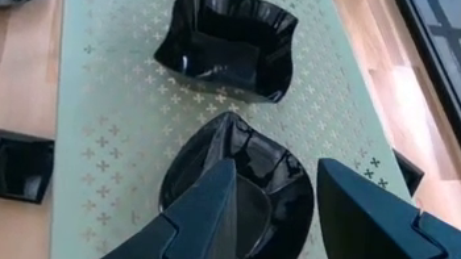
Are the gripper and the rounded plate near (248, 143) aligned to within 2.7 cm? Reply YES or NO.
NO.

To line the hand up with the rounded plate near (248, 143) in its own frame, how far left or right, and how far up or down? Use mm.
The gripper should go 9 mm left and 54 mm down.

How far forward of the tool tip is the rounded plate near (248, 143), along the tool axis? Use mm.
I'd say 139 mm.

